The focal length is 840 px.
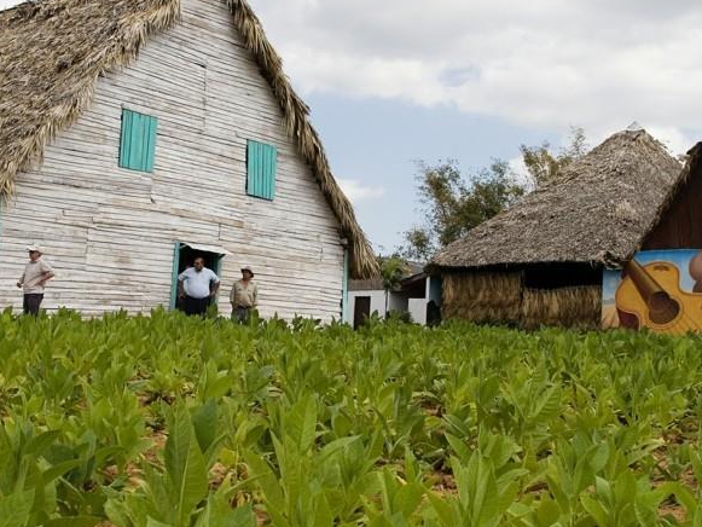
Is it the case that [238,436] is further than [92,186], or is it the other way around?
[92,186]

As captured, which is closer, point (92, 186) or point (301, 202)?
point (92, 186)

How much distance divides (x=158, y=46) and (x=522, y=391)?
537 inches

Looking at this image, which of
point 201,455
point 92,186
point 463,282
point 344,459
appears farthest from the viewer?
point 463,282

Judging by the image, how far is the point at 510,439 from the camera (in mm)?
2468

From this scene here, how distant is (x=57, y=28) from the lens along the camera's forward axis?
16.3m

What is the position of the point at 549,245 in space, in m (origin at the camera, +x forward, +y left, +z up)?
(24.87, -5.77, 0.51)

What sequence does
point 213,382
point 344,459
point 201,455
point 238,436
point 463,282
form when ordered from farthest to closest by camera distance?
point 463,282 → point 213,382 → point 238,436 → point 344,459 → point 201,455

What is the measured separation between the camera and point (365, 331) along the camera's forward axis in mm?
8317

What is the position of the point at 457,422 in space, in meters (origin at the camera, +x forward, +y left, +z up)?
(3.07, -0.38, -0.58)

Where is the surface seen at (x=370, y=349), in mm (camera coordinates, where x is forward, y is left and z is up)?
(5587, -127, -574)

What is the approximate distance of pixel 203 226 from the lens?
52.6 ft

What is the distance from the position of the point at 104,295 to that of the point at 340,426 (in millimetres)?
12428

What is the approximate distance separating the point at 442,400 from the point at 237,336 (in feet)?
8.16

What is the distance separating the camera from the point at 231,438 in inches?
103

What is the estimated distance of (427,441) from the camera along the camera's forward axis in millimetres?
3159

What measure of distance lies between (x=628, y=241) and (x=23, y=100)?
1684 centimetres

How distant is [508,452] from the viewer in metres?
2.30

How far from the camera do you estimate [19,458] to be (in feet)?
5.93

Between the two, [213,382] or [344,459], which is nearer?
[344,459]

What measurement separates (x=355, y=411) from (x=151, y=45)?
13602 millimetres

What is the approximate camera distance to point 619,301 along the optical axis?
23307 millimetres

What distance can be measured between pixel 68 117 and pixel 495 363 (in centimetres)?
1059
